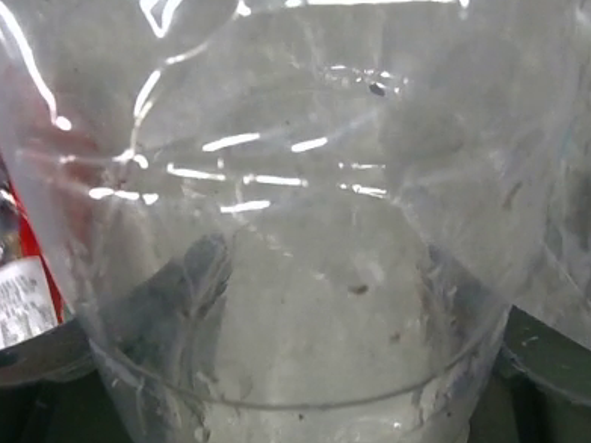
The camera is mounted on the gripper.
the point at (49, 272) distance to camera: 34 cm
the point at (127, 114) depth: 35 cm
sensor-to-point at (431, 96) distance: 29 cm
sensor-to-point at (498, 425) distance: 7 cm
